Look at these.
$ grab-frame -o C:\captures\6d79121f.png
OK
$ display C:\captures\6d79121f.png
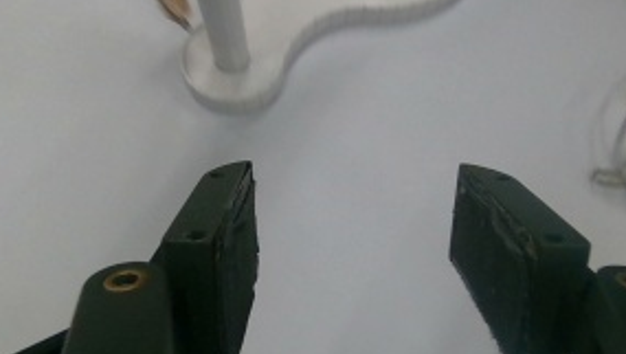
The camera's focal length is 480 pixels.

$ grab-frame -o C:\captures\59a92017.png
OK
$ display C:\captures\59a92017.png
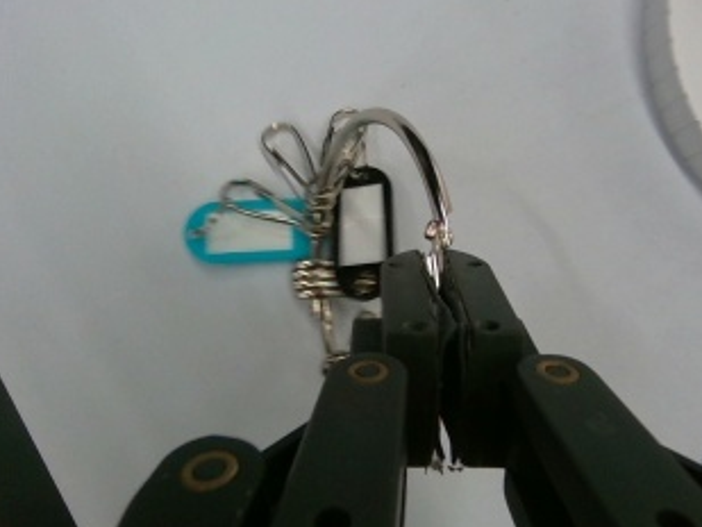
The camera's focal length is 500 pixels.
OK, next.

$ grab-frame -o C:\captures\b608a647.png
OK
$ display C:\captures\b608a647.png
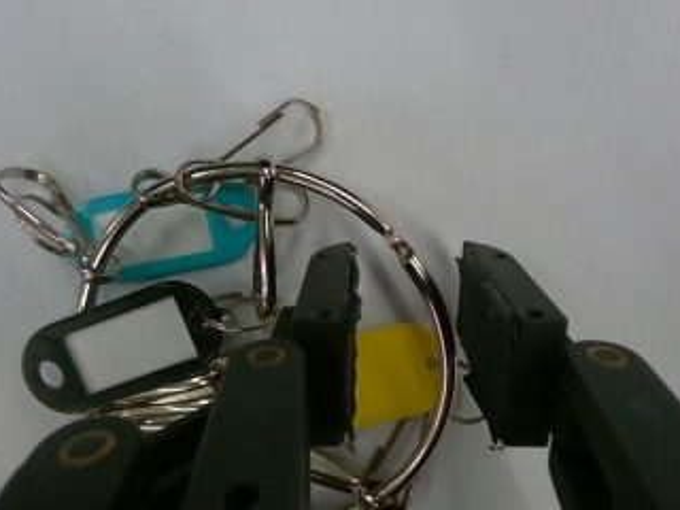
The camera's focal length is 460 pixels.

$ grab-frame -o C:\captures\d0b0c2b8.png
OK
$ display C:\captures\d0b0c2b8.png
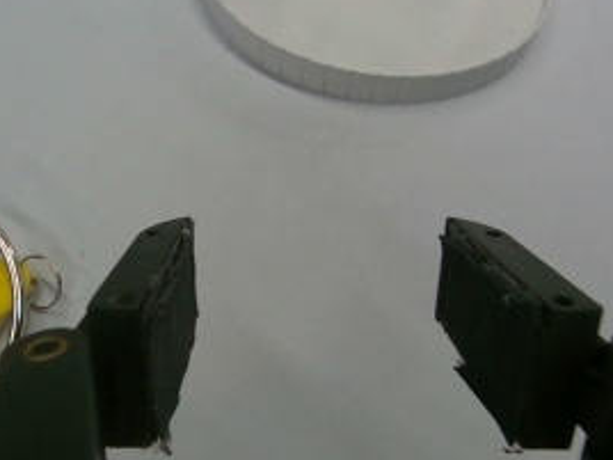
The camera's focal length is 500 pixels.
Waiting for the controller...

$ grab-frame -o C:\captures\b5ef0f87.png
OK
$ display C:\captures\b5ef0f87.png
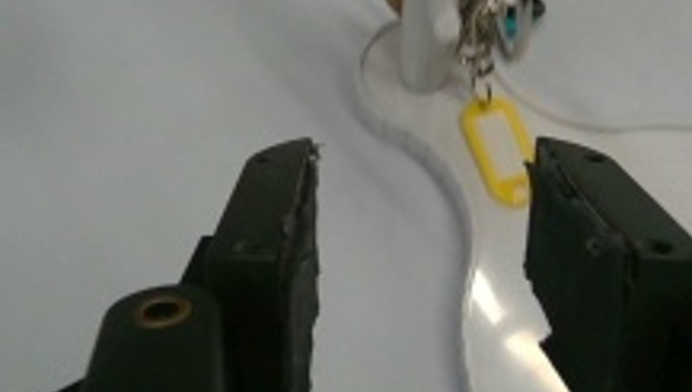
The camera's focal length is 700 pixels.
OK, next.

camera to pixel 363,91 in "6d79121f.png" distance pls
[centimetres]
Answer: Roughly 28.6 centimetres.
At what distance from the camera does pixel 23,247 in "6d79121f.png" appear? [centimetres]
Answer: I'd estimate 24.8 centimetres.
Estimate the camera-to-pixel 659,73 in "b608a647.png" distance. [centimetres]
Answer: Close to 11.3 centimetres.
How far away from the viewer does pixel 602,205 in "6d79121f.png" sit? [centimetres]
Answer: It's 26.7 centimetres away.
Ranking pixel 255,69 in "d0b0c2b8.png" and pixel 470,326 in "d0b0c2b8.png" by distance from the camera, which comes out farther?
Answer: Pixel 255,69 in "d0b0c2b8.png", by depth.
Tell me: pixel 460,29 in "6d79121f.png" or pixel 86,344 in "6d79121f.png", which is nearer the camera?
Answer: Pixel 86,344 in "6d79121f.png" is closer to the camera.
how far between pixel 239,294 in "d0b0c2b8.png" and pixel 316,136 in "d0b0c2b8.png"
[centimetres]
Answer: Best guess: 7.3 centimetres.
